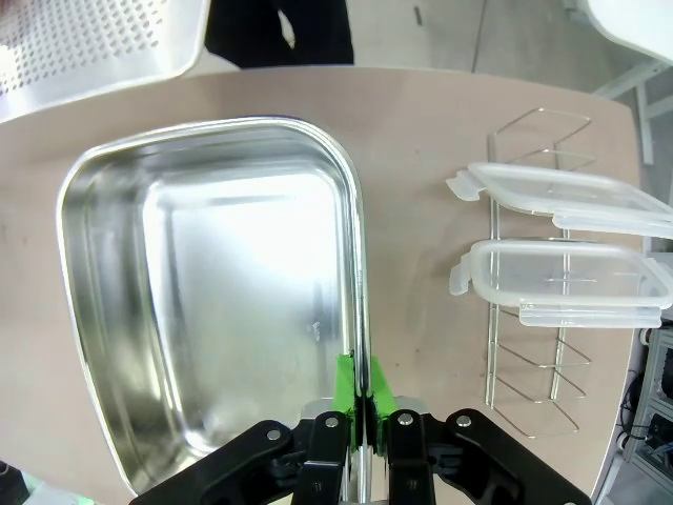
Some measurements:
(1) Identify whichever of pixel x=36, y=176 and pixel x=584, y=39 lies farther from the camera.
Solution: pixel x=584, y=39
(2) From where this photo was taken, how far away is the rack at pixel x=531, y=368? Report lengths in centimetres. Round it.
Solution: about 39 cm
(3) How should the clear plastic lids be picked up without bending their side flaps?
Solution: Grip a lid gently by its rim, keeping clear of the hinged flaps.
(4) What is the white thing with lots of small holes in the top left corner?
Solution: A perforated basket or tray
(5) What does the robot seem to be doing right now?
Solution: Gripping the edge of a metal pan
